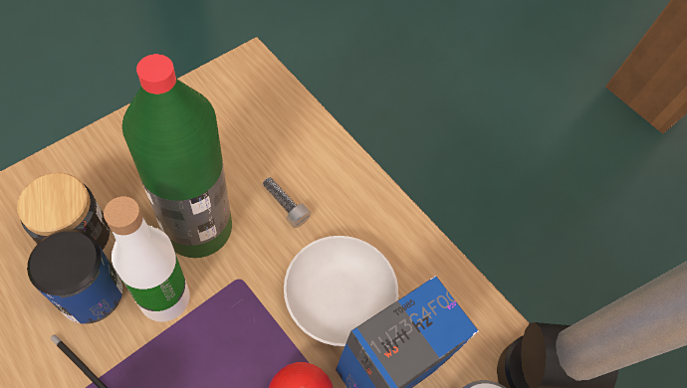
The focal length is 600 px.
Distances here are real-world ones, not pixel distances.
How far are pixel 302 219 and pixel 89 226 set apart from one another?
25.4 cm

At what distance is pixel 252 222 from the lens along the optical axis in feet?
2.55

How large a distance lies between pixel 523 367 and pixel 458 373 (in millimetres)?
85

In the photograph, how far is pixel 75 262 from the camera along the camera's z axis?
61.6 centimetres

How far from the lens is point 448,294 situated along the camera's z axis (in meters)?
0.58

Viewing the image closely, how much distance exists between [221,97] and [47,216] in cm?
31.3

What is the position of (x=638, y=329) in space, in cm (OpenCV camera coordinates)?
(22.7, 10.5, 46.9)

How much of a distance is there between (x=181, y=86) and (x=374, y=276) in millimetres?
348

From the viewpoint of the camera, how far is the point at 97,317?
2.242 feet

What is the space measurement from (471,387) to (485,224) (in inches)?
52.55

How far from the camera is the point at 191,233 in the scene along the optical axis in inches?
26.88

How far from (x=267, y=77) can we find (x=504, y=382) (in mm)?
532

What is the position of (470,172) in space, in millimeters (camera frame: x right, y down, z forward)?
(417, -71, 1975)

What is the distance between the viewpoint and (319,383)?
2.062ft

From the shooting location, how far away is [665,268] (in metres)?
1.88

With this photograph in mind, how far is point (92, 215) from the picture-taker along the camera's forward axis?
0.68 m

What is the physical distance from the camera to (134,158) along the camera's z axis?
0.56m

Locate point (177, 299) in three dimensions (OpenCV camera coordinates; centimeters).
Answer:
(-18.8, 12.0, 67.4)
